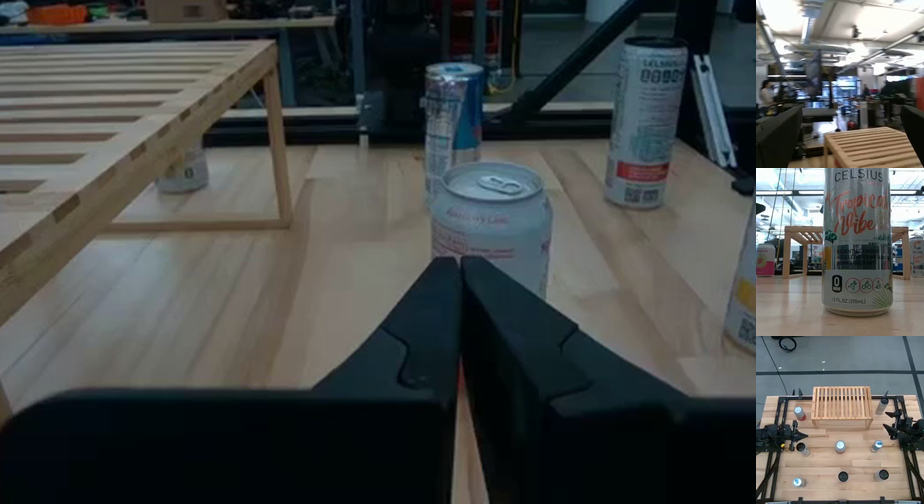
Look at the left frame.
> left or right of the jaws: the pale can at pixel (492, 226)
right
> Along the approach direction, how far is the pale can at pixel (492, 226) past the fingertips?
0.165 meters
